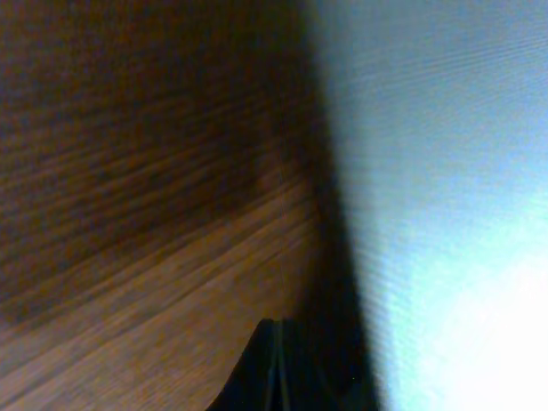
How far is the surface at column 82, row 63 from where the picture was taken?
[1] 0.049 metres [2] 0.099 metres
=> 2
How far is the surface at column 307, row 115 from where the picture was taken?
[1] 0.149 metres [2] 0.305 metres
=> 1
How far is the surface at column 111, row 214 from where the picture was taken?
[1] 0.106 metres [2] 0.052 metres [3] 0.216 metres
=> 1
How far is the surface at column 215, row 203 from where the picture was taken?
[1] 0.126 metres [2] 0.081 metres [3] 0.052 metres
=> 1
